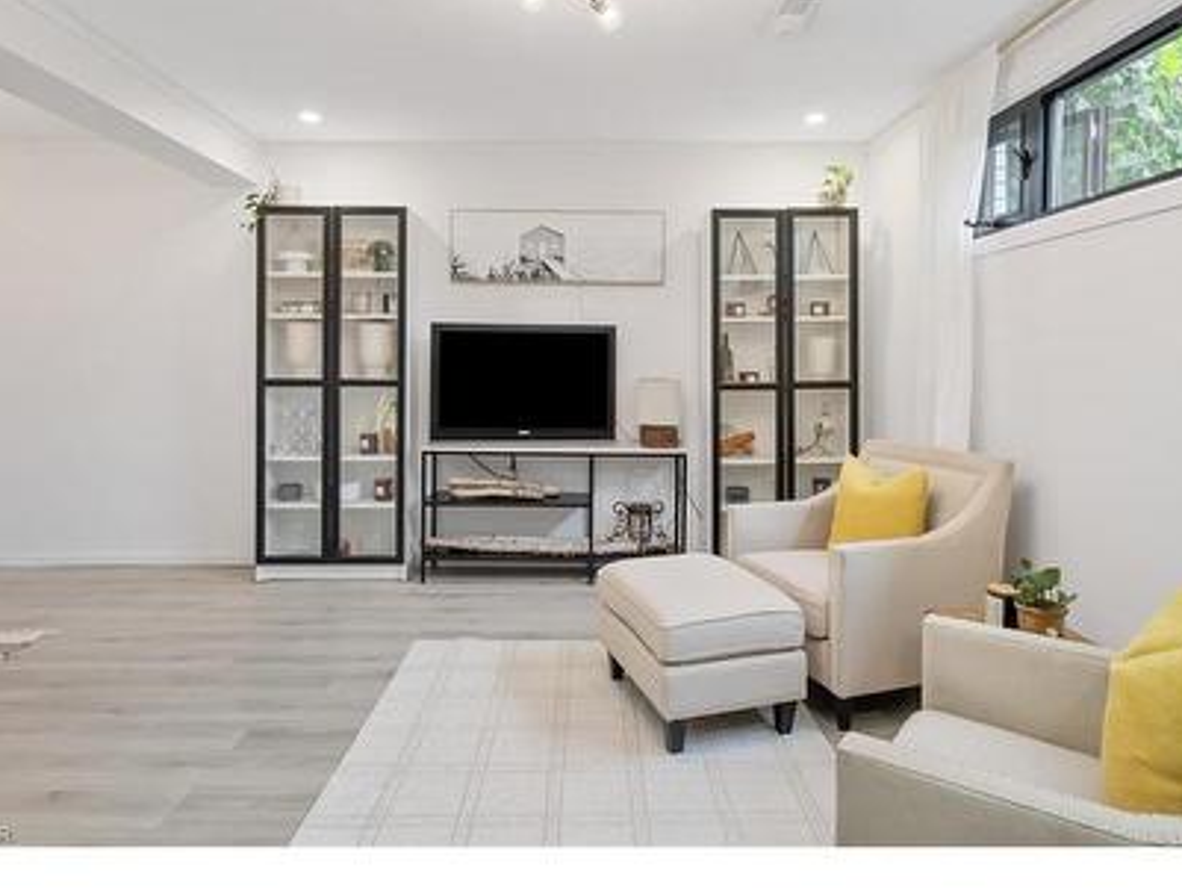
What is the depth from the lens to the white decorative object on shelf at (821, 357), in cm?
456.2
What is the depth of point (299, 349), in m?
4.488
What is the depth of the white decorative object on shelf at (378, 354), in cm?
453.5
